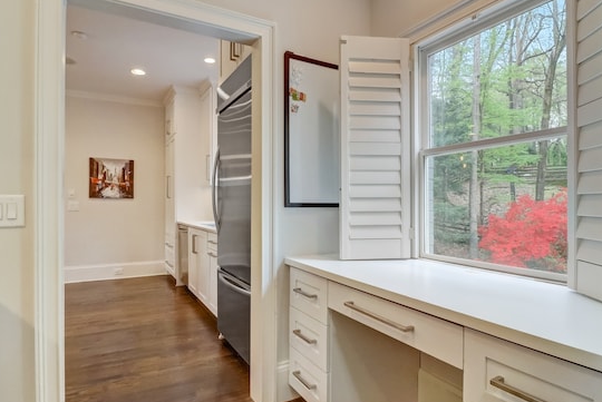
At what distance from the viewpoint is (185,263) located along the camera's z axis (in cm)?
427

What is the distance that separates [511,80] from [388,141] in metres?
0.60

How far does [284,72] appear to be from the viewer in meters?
1.88

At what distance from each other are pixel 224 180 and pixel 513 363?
2.02m

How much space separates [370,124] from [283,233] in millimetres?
770

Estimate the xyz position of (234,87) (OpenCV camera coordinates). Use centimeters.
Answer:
(-47, -79, 234)

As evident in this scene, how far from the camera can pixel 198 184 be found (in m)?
4.74

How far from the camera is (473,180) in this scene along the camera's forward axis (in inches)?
69.3

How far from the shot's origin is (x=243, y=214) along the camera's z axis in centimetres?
214

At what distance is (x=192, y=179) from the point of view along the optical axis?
468 centimetres

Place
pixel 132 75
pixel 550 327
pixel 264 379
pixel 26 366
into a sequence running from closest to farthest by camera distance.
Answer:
1. pixel 550 327
2. pixel 26 366
3. pixel 264 379
4. pixel 132 75

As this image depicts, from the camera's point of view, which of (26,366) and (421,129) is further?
(421,129)

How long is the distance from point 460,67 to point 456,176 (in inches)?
22.8

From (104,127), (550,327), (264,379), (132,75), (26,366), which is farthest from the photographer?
(104,127)

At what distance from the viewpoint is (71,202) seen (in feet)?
15.2

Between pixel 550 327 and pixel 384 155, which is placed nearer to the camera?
pixel 550 327

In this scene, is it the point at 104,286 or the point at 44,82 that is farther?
the point at 104,286

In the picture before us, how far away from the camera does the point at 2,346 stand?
1.26 metres

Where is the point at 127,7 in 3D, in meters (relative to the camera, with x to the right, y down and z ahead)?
(-0.78, -0.87, 1.49)

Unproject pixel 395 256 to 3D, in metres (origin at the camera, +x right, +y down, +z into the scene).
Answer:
(0.52, 0.31, 1.88)

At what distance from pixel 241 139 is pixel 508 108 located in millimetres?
1475

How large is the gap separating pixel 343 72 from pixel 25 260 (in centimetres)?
172

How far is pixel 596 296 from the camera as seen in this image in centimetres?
112
